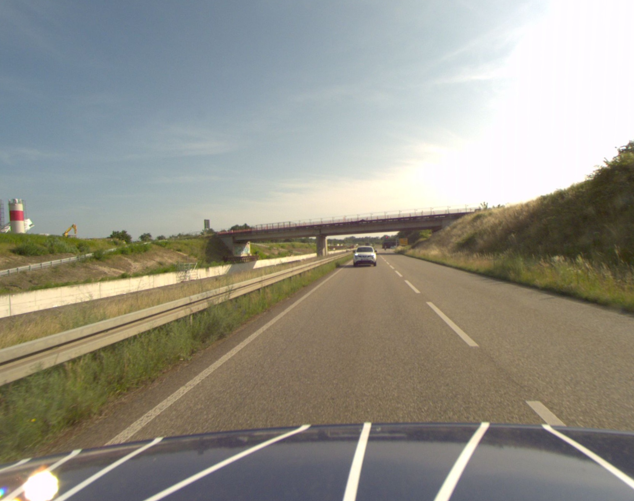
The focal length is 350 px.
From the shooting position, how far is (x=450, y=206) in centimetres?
6338

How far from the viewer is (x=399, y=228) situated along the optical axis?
242ft

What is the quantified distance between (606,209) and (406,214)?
53110mm

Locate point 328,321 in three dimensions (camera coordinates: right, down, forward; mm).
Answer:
(343, 1600, 7939)

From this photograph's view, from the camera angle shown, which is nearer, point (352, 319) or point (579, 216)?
point (352, 319)

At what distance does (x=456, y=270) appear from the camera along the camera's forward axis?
2080cm

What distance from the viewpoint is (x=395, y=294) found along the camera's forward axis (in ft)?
38.1

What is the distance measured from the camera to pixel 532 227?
24.5 m

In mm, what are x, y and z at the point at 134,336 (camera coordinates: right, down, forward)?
(-2388, 1162, 5157)

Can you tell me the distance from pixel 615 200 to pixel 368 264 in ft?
51.1

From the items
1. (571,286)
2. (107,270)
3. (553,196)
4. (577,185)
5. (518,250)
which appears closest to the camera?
(571,286)

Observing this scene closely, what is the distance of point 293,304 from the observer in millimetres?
10438

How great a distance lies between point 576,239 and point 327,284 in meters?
13.4

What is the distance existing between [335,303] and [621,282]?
9189 millimetres

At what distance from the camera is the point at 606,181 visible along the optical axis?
17742 millimetres

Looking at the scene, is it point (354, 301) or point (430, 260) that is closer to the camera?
point (354, 301)

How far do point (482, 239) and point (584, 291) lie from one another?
2336 centimetres

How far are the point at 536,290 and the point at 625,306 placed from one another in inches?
148

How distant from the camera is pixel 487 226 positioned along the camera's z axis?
32401 mm

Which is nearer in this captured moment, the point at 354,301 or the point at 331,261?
the point at 354,301

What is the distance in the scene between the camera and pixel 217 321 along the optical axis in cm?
640

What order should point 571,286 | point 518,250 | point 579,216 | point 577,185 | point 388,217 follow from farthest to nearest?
point 388,217
point 577,185
point 518,250
point 579,216
point 571,286

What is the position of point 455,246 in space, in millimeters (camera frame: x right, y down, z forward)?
(15268, -461, 35775)
